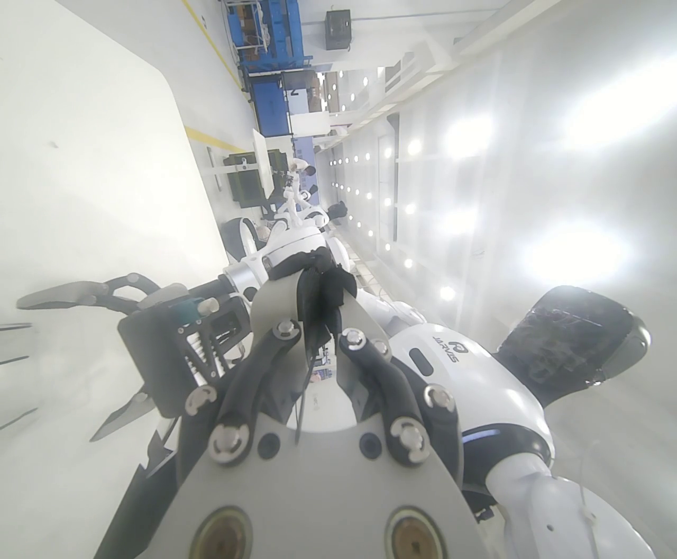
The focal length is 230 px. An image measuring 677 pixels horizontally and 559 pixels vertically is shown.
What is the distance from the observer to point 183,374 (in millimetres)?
136

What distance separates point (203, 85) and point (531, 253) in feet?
17.412

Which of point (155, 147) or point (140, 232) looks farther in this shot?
point (155, 147)

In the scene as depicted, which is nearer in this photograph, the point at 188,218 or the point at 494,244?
the point at 188,218

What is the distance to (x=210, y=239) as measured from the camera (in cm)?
73.8

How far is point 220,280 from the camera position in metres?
0.240

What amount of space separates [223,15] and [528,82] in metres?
5.088

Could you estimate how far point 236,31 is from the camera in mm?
4292

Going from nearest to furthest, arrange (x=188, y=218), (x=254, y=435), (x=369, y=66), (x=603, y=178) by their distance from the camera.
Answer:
(x=254, y=435), (x=188, y=218), (x=603, y=178), (x=369, y=66)

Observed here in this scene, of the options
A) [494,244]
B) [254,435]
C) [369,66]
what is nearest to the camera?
[254,435]

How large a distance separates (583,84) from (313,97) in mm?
4938

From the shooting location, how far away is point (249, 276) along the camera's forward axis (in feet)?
0.800

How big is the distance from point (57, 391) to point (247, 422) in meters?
0.345

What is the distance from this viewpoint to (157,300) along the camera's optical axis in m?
0.212

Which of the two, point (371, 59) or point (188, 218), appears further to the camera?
point (371, 59)

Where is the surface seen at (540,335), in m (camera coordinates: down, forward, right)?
(0.120, 0.492, 0.448)

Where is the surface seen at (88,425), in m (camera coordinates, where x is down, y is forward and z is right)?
(0.178, 0.285, -0.286)

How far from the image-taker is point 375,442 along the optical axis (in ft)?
0.208

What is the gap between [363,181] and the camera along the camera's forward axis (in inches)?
281.54

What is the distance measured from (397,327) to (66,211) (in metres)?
0.658

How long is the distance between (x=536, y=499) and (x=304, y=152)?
6.933 meters

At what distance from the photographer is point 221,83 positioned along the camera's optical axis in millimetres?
3537

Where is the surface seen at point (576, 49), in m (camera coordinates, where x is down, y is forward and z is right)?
(-3.010, 3.121, 3.314)
